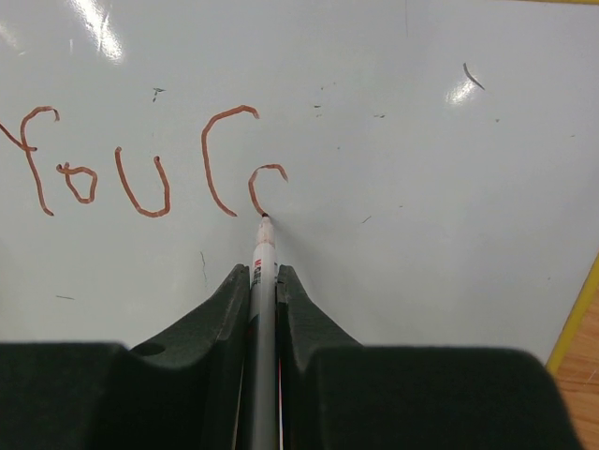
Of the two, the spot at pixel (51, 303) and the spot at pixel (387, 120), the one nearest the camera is the spot at pixel (387, 120).
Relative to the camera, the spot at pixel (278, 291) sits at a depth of 11.7 cm.
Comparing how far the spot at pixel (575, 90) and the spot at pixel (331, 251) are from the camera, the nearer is the spot at pixel (575, 90).
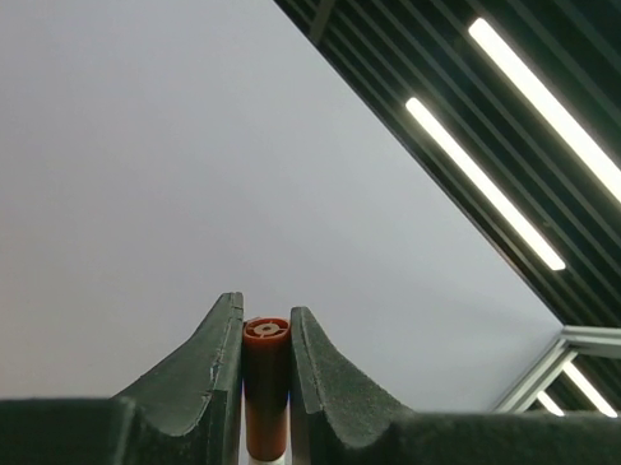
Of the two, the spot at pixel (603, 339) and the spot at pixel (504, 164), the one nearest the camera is the spot at pixel (603, 339).
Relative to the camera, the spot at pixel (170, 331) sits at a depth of 77.2 cm.
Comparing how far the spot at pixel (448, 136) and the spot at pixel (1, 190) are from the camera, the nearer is the spot at pixel (1, 190).
